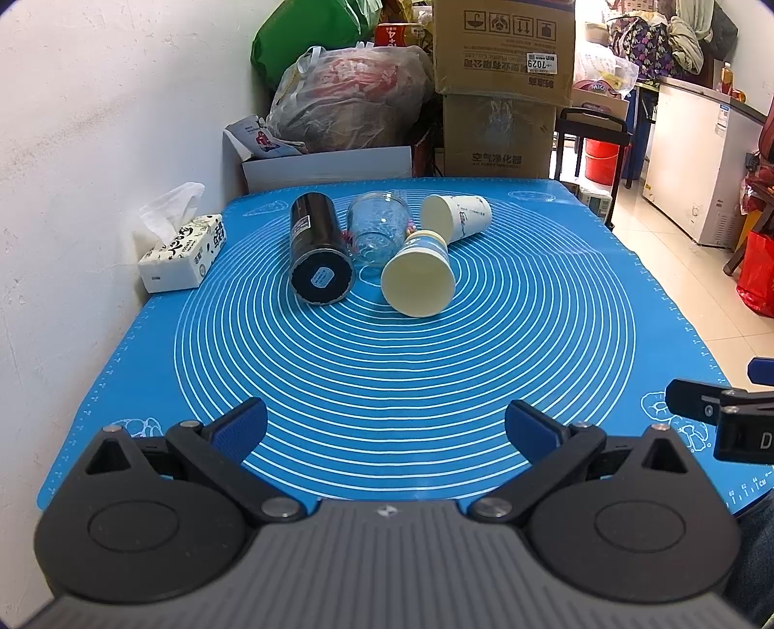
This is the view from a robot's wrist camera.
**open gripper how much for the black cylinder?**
about 0.060 m

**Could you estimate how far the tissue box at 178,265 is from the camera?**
about 0.403 m

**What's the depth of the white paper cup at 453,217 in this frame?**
about 0.420 m

